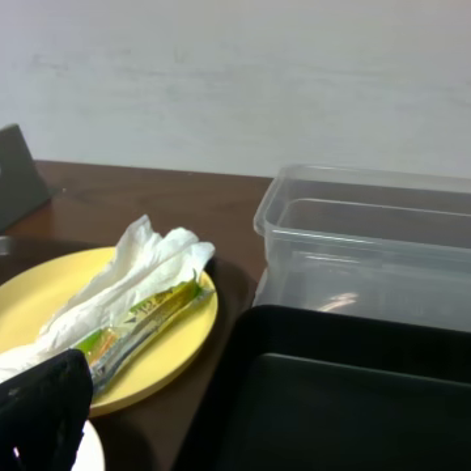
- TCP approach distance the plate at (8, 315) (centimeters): 20.9
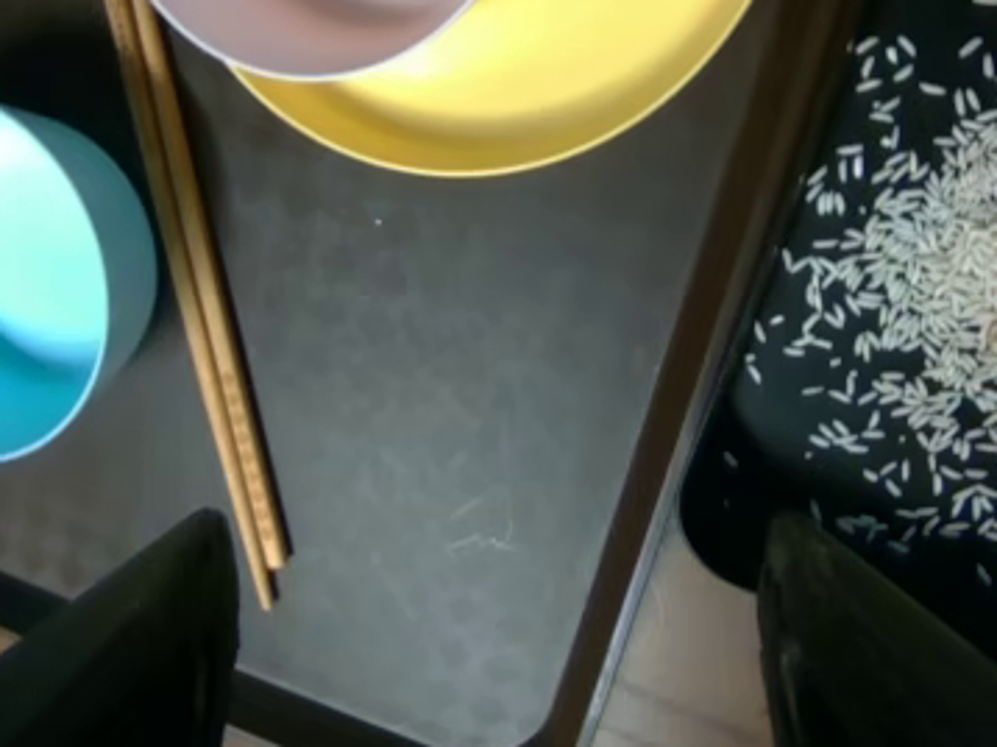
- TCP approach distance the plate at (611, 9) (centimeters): 19.5
